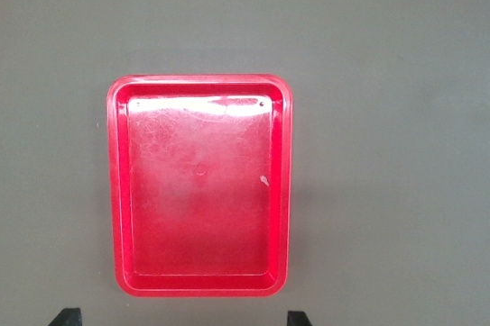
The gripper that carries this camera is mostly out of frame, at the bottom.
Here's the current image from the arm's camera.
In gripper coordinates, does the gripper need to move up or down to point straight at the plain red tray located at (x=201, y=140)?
up
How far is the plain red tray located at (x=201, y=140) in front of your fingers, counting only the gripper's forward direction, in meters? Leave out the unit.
0.383
